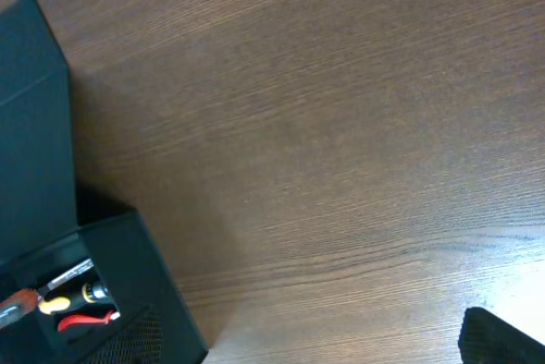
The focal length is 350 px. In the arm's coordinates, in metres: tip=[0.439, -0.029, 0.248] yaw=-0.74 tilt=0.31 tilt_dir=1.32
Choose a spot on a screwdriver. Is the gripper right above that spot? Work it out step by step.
Screwdriver: pixel (69, 296)
Going straight down, the gripper lands at: (349, 190)
Gap right in the picture ≈ -0.311 m
Gap up in the picture ≈ -0.130 m
Picture right, in the arm's axes = (cos(yaw), sin(yaw)) = (cos(-0.74), sin(-0.74)) = (0.738, -0.674)
Picture up, in the arm's axes = (-sin(yaw), cos(yaw)) = (0.674, 0.738)
Move = gap right · picture right + gap up · picture up = -0.311 · (0.738, -0.674) + (-0.130) · (0.674, 0.738) = (-0.317, 0.114) m
Goal = tip + move = (0.439, -0.029) + (-0.317, 0.114) = (0.122, 0.085) m
Distance to move = √((-0.317)² + 0.114²) = 0.337 m
Lined up (within 0.02 m)? 0.337 ≥ 0.02, so no
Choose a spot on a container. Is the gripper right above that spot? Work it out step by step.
Container: pixel (137, 262)
Going straight down, the gripper lands at: (349, 190)
Gap right in the picture ≈ -0.211 m
Gap up in the picture ≈ -0.076 m
Picture right, in the arm's axes = (cos(yaw), sin(yaw)) = (cos(-0.74), sin(-0.74)) = (0.738, -0.674)
Picture up, in the arm's axes = (-sin(yaw), cos(yaw)) = (0.674, 0.738)
Move = gap right · picture right + gap up · picture up = -0.211 · (0.738, -0.674) + (-0.076) · (0.674, 0.738) = (-0.207, 0.086) m
Goal = tip + move = (0.439, -0.029) + (-0.207, 0.086) = (0.232, 0.057) m
Distance to move = √((-0.207)² + 0.086²) = 0.224 m
Lined up (within 0.02 m)? 0.224 ≥ 0.02, so no
